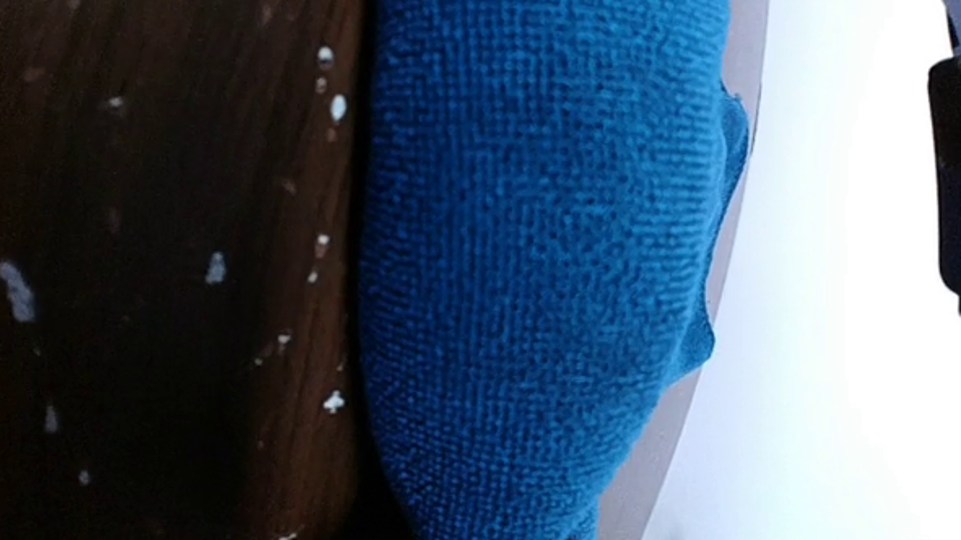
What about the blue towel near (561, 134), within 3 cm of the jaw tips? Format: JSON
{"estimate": false}

